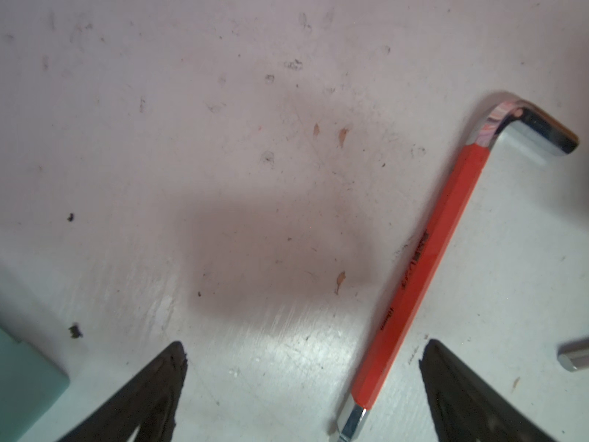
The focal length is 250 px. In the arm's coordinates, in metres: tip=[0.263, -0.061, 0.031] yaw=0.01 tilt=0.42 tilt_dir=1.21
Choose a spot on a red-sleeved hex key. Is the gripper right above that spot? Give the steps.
Red-sleeved hex key: pixel (427, 260)
Going straight down, the gripper lands at: (291, 326)
Offset right in the image ≈ 0.062 m
Offset up in the image ≈ 0.030 m
Image right, in the arm's axes = (cos(yaw), sin(yaw)) = (cos(0.01), sin(0.01)) = (1.000, 0.010)
Image up, in the arm's axes = (-sin(yaw), cos(yaw)) = (-0.010, 1.000)
Move = offset right × image right + offset up × image up = 0.062 × (1.000, 0.010) + 0.030 × (-0.010, 1.000) = (0.062, 0.031) m
Target = tip + move = (0.263, -0.061) + (0.062, 0.031) = (0.325, -0.030) m
Distance to move = √(0.062² + 0.031²) = 0.069 m
Lined up (within 0.02 m)? 0.069 ≥ 0.02, so no
